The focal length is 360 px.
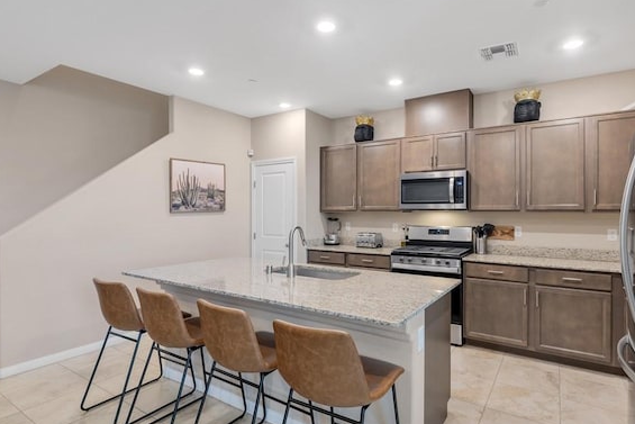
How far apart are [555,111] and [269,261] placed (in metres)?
3.36

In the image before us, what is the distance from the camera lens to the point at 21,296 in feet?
10.7

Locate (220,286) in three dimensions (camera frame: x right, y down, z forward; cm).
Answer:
(-60, 47, 226)

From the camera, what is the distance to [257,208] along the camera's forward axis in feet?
17.2

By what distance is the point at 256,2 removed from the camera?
235 centimetres

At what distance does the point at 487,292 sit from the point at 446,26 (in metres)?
2.44

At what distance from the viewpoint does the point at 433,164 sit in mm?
4085

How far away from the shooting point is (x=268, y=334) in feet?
7.53

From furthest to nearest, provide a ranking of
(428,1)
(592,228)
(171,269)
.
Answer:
(592,228) > (171,269) > (428,1)

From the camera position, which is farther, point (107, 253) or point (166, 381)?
point (107, 253)

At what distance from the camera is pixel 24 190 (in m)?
3.95

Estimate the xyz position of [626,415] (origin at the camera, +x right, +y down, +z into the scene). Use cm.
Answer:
(210, 138, 234)

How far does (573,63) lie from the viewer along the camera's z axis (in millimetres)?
3177

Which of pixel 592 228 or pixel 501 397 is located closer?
pixel 501 397

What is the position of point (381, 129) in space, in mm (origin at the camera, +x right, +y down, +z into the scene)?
(893, -1139, 4886)

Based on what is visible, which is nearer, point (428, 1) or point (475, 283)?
point (428, 1)

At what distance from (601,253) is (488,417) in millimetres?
2187

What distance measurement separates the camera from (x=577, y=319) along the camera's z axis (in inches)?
119

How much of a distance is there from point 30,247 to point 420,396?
137 inches

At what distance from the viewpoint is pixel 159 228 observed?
13.9ft

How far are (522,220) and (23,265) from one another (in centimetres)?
491

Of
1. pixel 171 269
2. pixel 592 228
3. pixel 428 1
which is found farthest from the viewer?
pixel 592 228

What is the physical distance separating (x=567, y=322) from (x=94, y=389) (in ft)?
13.1
